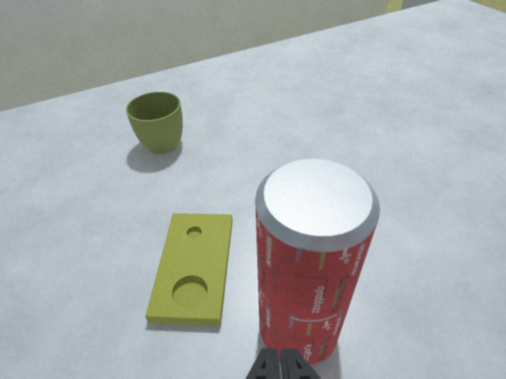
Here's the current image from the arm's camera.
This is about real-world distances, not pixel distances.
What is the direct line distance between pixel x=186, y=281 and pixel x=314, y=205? approx. 157 mm
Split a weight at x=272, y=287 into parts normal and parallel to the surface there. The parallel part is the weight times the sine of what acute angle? approx. 90 deg
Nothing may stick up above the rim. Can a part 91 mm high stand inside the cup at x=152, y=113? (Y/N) N
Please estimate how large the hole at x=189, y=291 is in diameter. approx. 26 mm
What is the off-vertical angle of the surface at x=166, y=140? approx. 11 deg
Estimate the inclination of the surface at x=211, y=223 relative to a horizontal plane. approx. 0 deg
